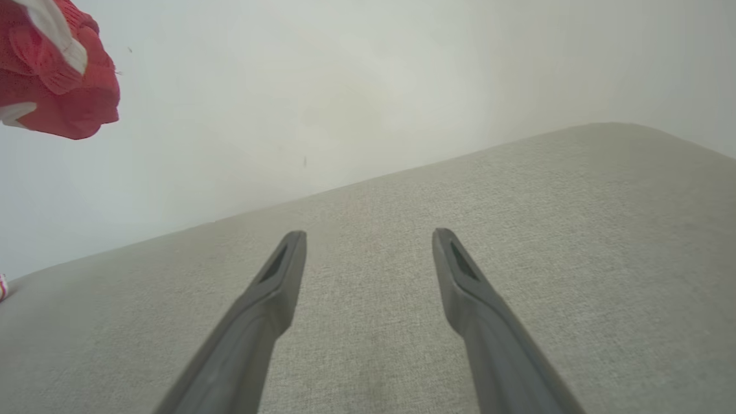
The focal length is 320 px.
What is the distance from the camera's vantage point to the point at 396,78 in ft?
1.69

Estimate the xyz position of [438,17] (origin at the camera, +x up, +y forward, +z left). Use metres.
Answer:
(0.275, 0.475, -0.104)

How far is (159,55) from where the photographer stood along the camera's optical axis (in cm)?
50.5

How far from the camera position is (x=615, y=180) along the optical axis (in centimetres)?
26.8

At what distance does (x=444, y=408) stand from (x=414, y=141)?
0.47 meters

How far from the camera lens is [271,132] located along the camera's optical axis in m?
0.56

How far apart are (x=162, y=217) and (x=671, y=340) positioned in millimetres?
744

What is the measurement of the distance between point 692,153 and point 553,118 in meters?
0.27

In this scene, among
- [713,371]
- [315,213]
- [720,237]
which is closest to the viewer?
[713,371]

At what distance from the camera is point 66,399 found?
0.22 meters

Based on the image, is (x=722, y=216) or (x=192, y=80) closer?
(x=722, y=216)

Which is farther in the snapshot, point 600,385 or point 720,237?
point 720,237

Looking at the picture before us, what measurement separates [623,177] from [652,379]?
19.6cm

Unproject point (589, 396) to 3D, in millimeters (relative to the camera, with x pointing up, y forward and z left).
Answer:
(-88, 134, -103)

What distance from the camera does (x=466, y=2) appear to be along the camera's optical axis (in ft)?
1.53

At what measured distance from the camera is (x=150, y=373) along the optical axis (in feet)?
0.71

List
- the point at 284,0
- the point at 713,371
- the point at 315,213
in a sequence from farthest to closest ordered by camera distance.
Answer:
the point at 284,0 → the point at 315,213 → the point at 713,371

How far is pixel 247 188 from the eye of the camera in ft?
1.99

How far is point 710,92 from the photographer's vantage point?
50.0cm

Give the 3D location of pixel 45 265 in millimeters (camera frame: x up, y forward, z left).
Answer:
(-128, 697, 714)

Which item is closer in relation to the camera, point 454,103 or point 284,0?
point 284,0

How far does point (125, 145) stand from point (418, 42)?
20.61 inches

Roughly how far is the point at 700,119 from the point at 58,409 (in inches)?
35.94
